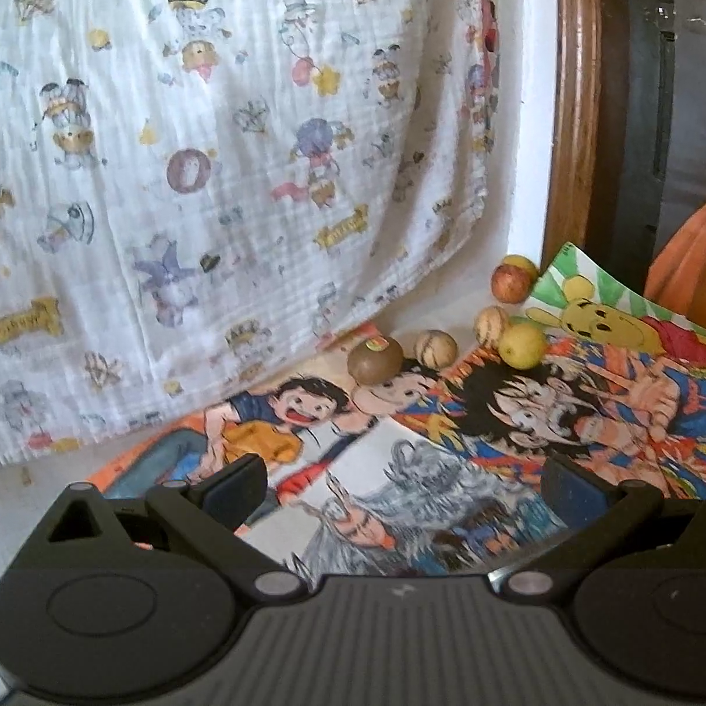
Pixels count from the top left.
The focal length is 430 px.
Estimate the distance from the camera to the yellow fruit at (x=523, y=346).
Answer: Close to 48.8 centimeters.
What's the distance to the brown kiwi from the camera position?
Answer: Close to 44.9 centimeters.
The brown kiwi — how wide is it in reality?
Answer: Maybe 6.2 centimeters.
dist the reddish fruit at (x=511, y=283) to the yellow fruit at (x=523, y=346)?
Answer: Close to 20.0 centimeters.
